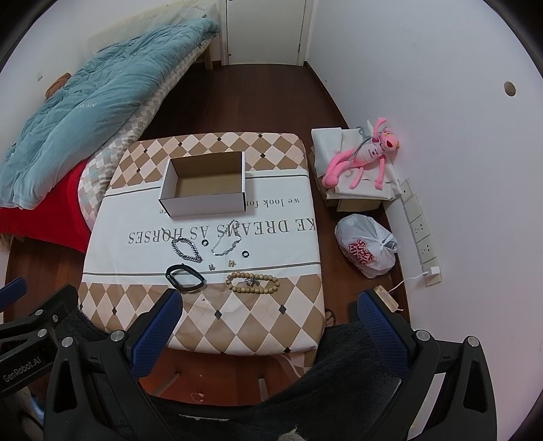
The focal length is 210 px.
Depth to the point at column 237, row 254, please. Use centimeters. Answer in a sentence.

Measured from the camera, the point at column 237, row 254 is 41.4 centimetres away.

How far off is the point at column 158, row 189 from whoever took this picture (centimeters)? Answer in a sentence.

The estimated depth of the point at column 158, row 189 from the camera is 47.4 centimetres.

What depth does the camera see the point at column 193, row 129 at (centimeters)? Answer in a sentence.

The estimated depth of the point at column 193, row 129 from the camera is 122.7 centimetres.

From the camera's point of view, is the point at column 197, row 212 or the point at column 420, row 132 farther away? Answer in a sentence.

When the point at column 420, row 132 and the point at column 197, row 212 are compared by camera distance, the farther is the point at column 420, row 132.

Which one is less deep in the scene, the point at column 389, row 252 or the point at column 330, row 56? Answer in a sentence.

The point at column 389, row 252 and the point at column 330, row 56 differ in depth, and the closer of them is the point at column 389, row 252.

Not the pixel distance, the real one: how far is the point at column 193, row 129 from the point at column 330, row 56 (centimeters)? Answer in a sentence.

The 3D distance between the point at column 193, row 129 and the point at column 330, row 56 comes to 124.2 centimetres.

